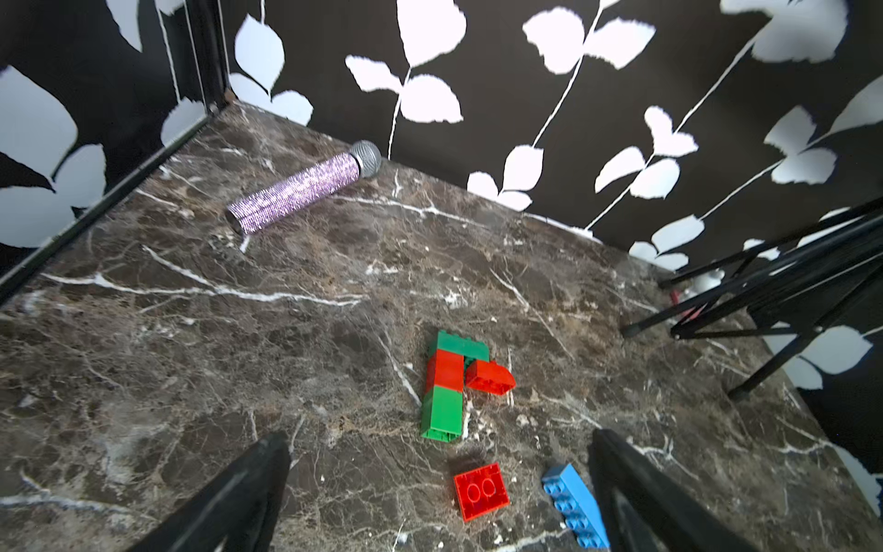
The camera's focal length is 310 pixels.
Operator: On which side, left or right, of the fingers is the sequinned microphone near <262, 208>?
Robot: left
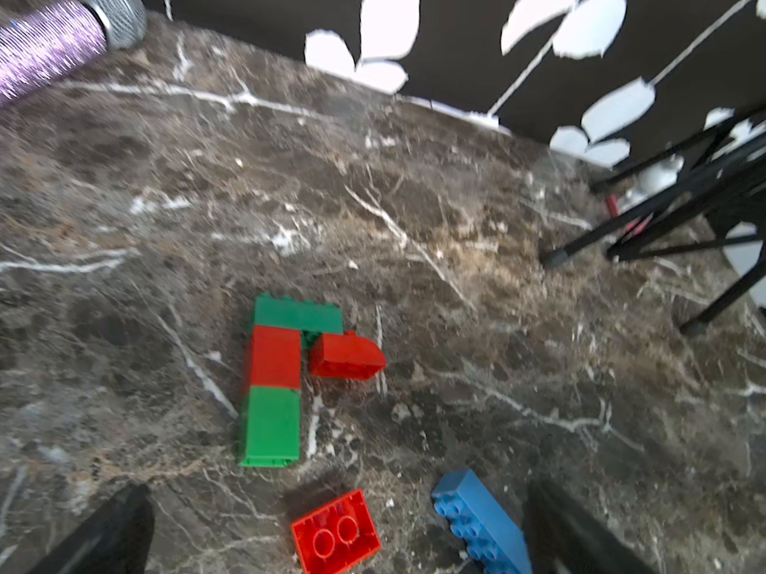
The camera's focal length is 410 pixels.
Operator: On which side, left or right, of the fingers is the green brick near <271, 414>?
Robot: left
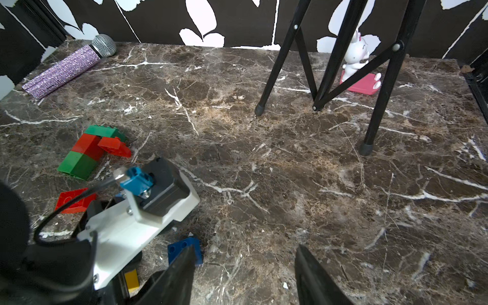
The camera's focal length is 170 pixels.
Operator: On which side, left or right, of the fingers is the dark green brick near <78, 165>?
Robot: left
